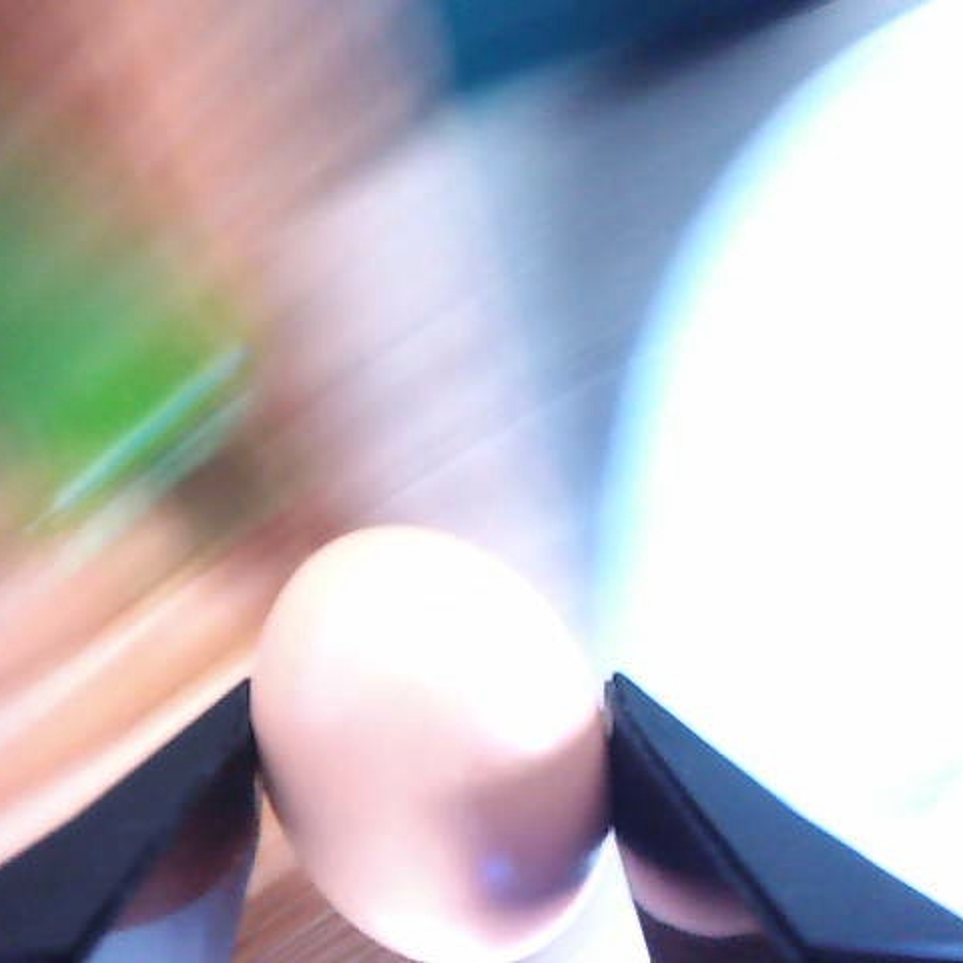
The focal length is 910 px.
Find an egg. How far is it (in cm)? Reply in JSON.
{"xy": [434, 731], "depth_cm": 9.1}
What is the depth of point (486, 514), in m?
0.231
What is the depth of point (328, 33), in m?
0.209
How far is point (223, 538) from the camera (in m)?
0.203
